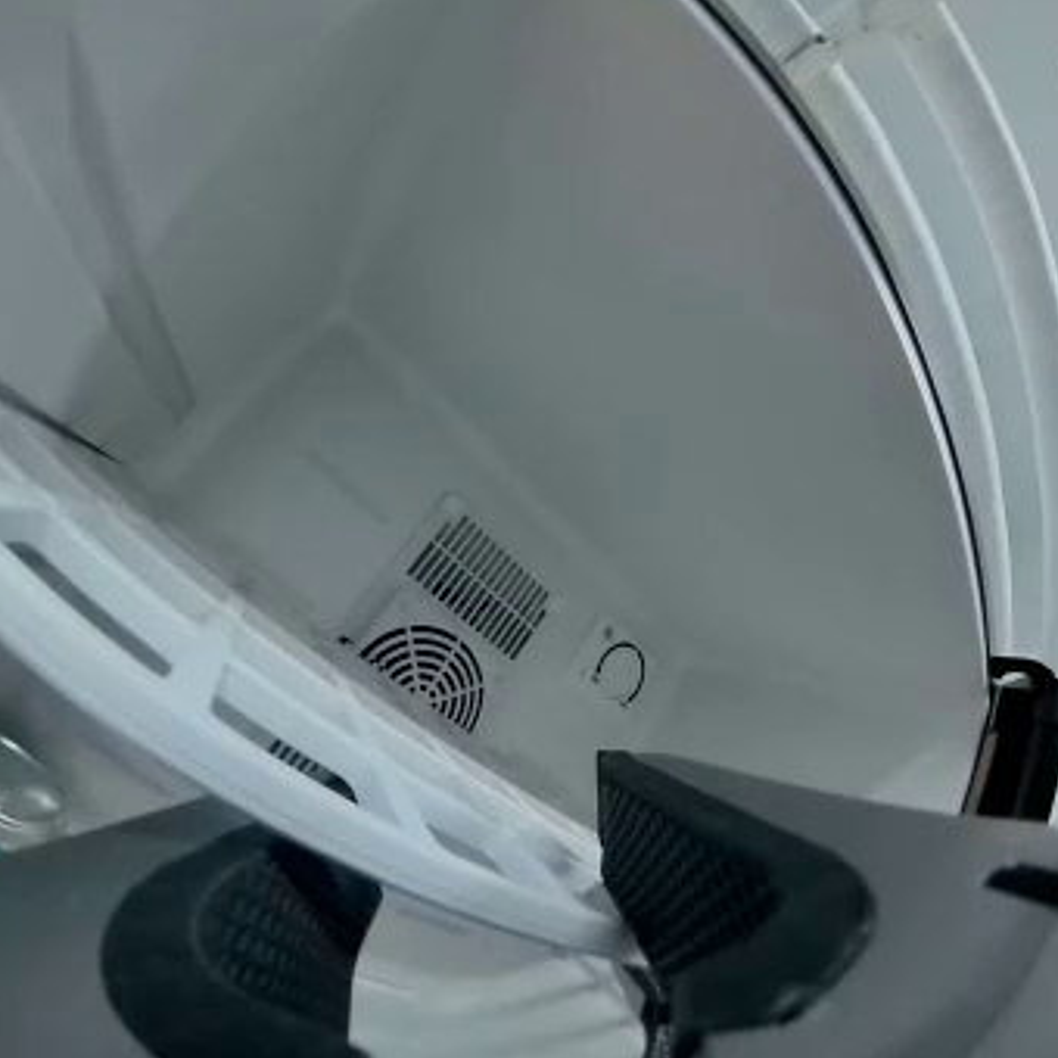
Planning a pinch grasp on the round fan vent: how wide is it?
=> About 3.9cm across.
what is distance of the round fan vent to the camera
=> Its depth is about 22.8cm.
